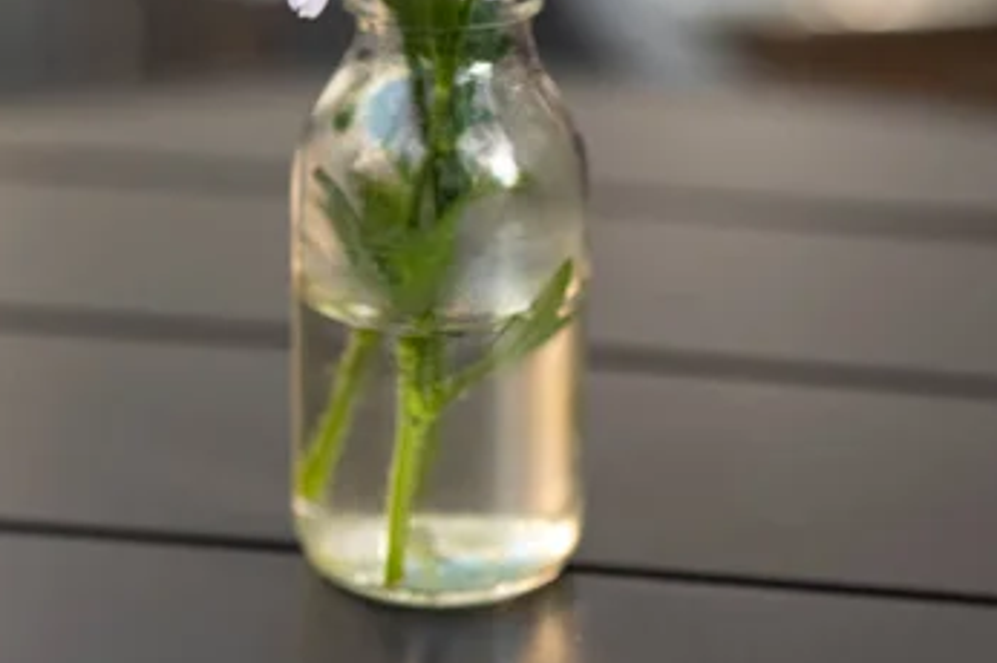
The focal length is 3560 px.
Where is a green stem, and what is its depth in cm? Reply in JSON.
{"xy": [407, 456], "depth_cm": 60.8}
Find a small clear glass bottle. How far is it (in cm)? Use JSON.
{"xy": [439, 298], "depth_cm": 59.9}
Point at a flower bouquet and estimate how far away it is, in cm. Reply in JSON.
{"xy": [433, 79], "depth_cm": 59.6}
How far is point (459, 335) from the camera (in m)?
0.602
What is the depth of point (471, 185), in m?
0.598
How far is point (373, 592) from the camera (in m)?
0.620
